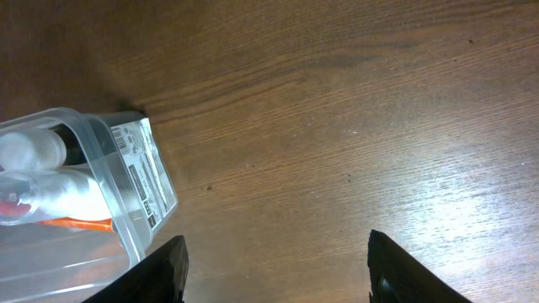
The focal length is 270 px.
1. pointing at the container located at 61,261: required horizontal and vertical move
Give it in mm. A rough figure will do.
253 mm left, 189 mm down
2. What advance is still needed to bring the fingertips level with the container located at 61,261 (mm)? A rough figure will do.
Around 171 mm
